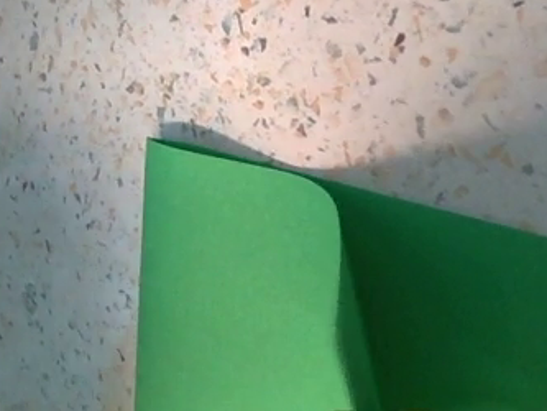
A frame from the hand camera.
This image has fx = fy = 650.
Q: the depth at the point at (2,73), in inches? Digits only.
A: 7.5
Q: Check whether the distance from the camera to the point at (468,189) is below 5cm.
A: no
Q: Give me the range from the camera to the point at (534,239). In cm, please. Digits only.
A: 9.1
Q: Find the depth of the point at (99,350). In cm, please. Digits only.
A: 17.4
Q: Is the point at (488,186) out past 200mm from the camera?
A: no
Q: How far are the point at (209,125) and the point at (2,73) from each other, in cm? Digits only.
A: 8.5
